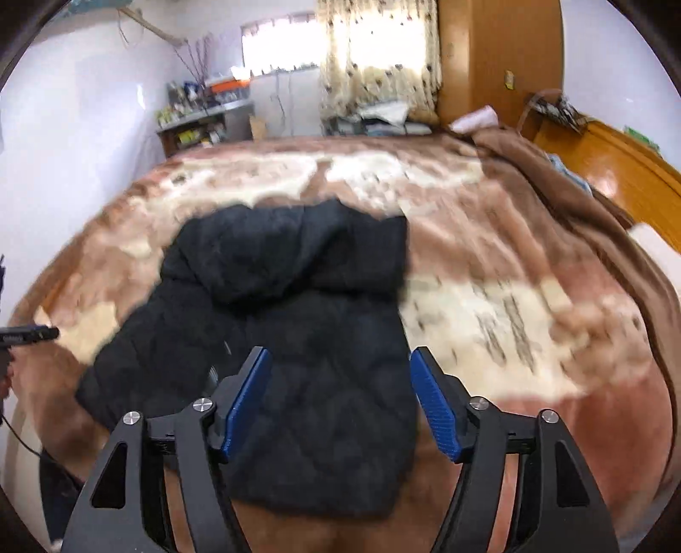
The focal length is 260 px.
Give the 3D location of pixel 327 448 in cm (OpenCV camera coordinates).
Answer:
(-1.0, 15.6, 21.5)

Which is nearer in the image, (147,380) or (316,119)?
(147,380)

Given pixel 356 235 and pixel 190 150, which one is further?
pixel 190 150

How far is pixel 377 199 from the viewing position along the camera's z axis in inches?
25.83

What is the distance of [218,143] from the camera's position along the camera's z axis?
155.2cm

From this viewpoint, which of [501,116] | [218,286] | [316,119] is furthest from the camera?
[316,119]

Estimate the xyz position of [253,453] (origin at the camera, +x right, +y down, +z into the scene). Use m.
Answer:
(-0.089, 0.177, 0.224)

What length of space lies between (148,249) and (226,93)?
170.3 centimetres

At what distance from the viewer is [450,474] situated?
22.0cm

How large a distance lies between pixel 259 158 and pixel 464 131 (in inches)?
35.57

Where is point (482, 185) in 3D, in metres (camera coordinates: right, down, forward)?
(0.419, -0.291, 0.638)

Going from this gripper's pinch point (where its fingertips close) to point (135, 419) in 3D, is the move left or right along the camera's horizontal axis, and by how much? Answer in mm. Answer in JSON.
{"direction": "left", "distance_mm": 67}

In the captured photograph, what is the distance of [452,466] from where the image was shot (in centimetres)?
22.7

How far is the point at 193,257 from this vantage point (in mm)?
418

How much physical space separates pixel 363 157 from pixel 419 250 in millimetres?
589

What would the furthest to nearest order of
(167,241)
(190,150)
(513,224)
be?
1. (190,150)
2. (167,241)
3. (513,224)

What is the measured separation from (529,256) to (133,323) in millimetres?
759

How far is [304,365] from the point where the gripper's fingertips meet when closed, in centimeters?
19.5

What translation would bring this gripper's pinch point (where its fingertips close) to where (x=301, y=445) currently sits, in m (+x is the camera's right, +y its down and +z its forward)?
(-0.037, 0.122, 0.094)

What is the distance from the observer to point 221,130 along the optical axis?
5.074ft

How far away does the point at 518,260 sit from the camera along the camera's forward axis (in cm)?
43.9

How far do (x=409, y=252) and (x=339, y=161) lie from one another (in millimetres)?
565

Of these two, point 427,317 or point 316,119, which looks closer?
point 427,317

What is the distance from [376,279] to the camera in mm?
394

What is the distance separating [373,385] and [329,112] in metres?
1.92

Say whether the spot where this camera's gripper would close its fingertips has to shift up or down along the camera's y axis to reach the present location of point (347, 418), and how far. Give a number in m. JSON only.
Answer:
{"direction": "down", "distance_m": 0.099}

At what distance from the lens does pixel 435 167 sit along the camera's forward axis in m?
0.83
